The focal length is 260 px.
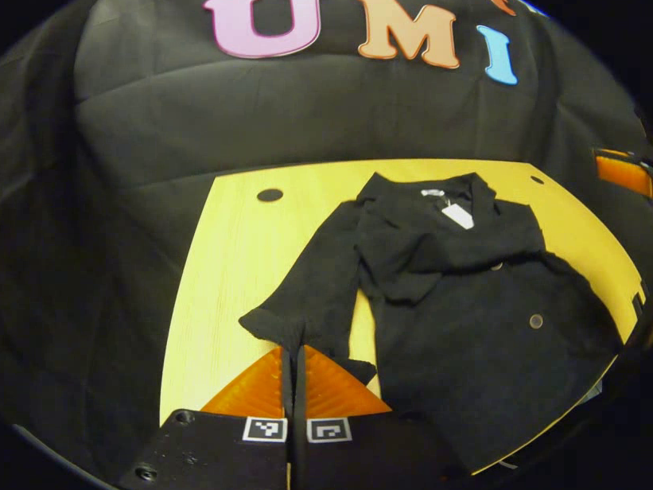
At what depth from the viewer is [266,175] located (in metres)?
0.556

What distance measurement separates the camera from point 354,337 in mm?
264

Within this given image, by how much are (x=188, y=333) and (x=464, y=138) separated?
2.975ft

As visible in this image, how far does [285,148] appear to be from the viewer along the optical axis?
0.615 m

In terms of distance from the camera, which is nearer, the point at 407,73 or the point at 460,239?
the point at 460,239

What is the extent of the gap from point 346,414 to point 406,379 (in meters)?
0.183

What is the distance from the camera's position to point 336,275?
29.8 centimetres

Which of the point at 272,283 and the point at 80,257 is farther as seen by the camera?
the point at 80,257

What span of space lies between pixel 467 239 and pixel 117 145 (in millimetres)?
840

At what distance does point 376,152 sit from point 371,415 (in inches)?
28.21

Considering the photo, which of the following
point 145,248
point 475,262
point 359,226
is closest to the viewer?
point 475,262

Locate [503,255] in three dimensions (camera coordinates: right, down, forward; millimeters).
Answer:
(266, 19, 309)

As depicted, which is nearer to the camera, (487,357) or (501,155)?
(487,357)

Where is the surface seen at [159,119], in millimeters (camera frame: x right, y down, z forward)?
(-416, -369, 462)

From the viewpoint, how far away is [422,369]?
0.224m

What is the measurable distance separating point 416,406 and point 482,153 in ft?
2.877

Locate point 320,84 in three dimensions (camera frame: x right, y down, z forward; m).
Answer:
(-0.002, -0.452, 0.509)

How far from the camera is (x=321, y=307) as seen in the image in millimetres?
264

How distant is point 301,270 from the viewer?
12.15 inches

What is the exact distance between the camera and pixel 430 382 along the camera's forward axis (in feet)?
0.691

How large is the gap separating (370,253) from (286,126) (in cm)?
47.1

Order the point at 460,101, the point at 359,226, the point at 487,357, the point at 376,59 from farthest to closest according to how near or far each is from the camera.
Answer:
the point at 460,101 > the point at 376,59 > the point at 359,226 > the point at 487,357

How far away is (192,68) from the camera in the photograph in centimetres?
39.8
